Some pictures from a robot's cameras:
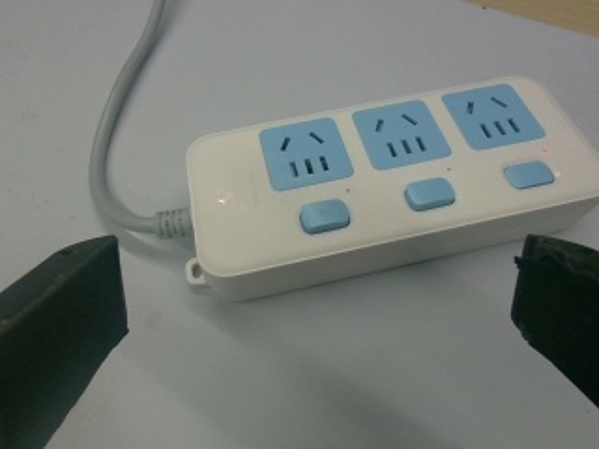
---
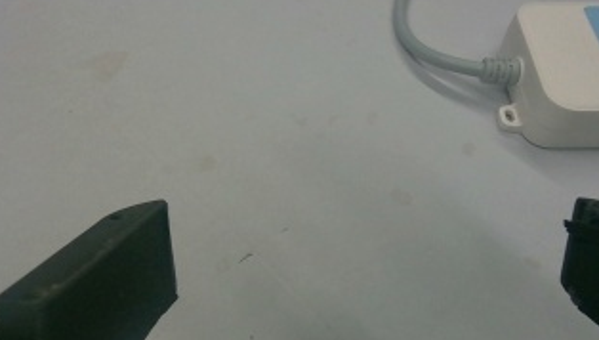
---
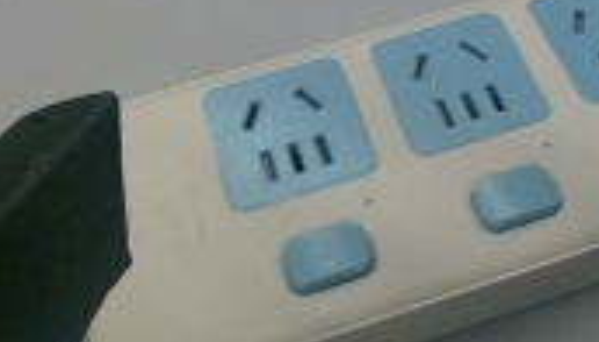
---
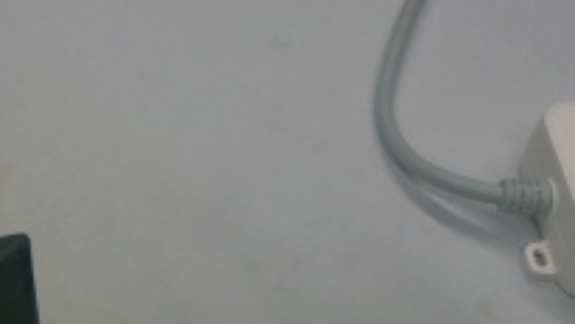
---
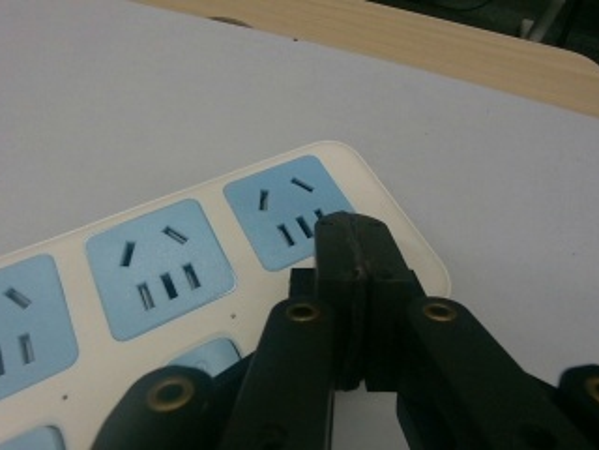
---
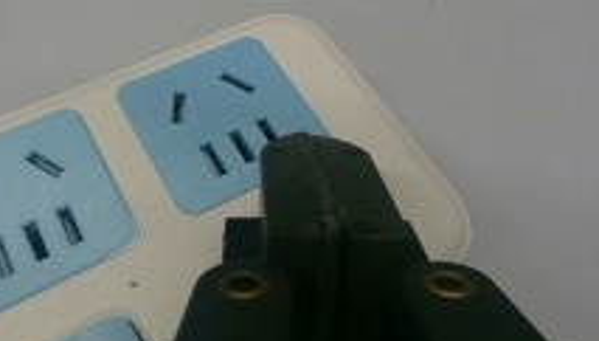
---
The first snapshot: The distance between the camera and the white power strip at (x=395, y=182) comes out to 6.4in.
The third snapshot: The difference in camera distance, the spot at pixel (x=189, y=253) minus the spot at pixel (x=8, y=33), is -3.0in.
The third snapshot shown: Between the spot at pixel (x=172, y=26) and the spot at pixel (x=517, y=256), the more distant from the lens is the spot at pixel (x=172, y=26).
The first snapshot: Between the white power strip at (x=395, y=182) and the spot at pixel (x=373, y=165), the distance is 0.5in.
